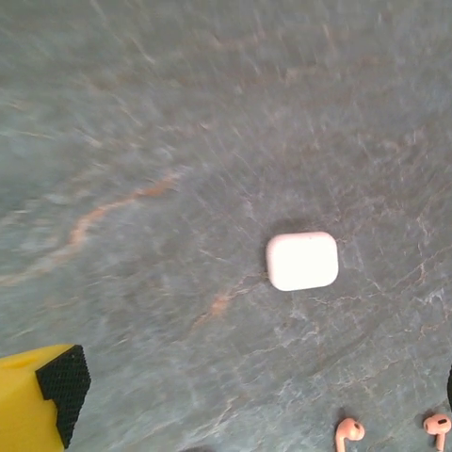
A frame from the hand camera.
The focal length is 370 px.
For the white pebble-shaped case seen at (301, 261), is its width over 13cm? no
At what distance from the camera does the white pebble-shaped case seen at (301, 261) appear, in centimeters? about 28.7cm
